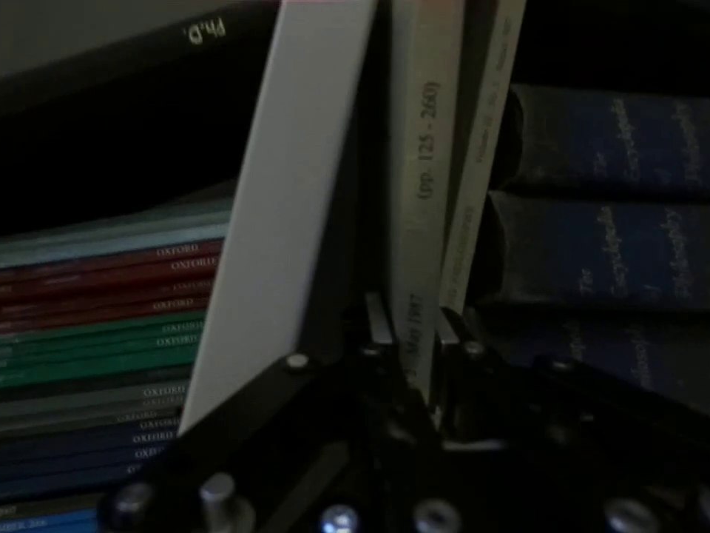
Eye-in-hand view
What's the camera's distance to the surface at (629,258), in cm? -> 21.6 cm
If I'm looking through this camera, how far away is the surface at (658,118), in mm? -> 231 mm
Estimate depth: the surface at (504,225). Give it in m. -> 0.204 m
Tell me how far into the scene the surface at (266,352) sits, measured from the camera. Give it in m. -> 0.128 m
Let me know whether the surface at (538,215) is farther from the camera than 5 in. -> Yes
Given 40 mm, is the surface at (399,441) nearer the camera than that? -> No
